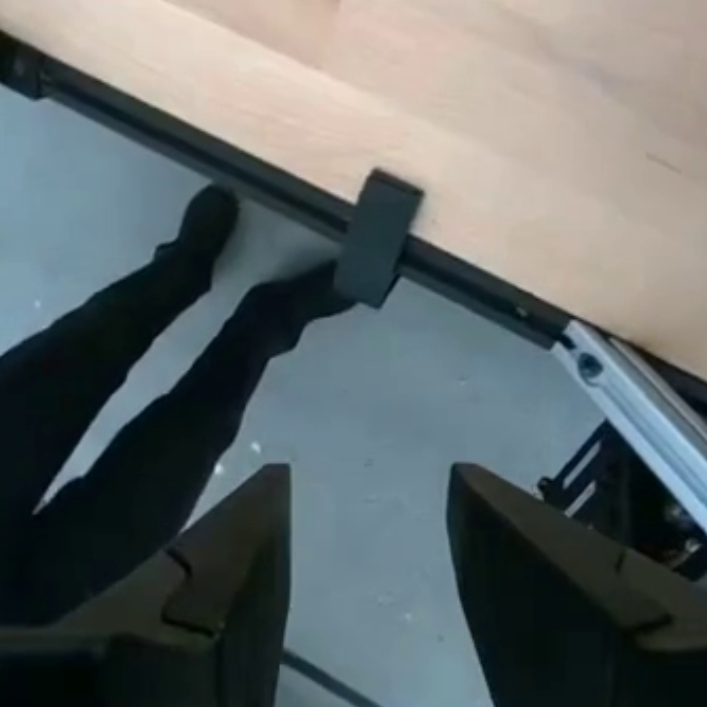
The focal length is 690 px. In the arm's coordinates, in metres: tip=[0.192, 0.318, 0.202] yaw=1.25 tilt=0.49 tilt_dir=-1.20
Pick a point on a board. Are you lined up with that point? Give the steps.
Board: pixel (523, 96)
Spot straight below the gripper: (536, 109)
Error right in the image ≈ -0.006 m
Error up in the image ≈ 0.004 m
Image right, in the arm's axes = (cos(yaw), sin(yaw)) = (cos(1.25), sin(1.25)) = (0.315, 0.949)
Image up, in the arm's axes = (-sin(yaw), cos(yaw)) = (-0.949, 0.315)
Move = error right × image right + error up × image up = -0.006 × (0.315, 0.949) + 0.004 × (-0.949, 0.315) = (-0.006, -0.004) m
Goal = tip + move = (0.192, 0.318) + (-0.006, -0.004) = (0.186, 0.314) m
Length of the move = √((-0.006)² + (-0.004)²) = 0.007 m
Lined up (within 0.02 m)? 0.007 < 0.02, so yes
